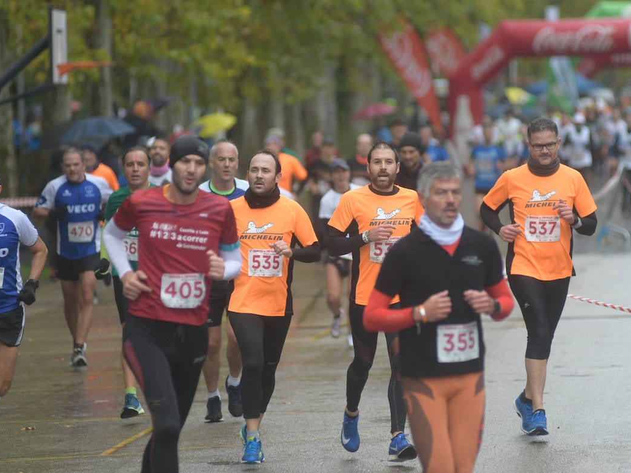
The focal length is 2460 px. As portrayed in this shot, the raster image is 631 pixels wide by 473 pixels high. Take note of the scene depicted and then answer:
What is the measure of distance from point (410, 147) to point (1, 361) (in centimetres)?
634

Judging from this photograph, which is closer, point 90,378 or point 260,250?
point 260,250

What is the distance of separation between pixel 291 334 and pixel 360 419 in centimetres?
839

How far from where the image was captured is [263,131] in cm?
7899

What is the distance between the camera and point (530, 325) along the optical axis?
15784 mm

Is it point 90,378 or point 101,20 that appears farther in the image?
point 101,20

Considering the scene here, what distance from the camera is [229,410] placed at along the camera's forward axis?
17541mm

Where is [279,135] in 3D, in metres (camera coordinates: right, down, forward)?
(-0.57, -1.61, 39.18)

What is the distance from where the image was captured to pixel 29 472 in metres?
14.7

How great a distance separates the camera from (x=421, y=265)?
35.2ft

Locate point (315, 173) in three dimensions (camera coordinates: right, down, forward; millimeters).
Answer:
(0, -799, 31065)

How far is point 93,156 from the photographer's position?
26.0m

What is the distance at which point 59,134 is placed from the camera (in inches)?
1465

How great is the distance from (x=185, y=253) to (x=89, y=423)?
5.76 metres

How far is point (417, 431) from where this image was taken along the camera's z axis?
34.2ft

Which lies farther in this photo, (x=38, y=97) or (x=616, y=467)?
(x=38, y=97)

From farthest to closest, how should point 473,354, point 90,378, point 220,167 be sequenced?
point 90,378 → point 220,167 → point 473,354

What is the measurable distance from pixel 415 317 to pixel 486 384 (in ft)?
29.3

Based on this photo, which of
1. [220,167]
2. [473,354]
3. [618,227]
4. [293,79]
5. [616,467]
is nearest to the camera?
[473,354]

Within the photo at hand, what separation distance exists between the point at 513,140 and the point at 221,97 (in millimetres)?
14134

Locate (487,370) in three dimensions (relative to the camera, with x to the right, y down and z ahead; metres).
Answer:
(1.45, 1.13, 20.79)

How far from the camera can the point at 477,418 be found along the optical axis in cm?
1059

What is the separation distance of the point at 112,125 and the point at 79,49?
5961 millimetres
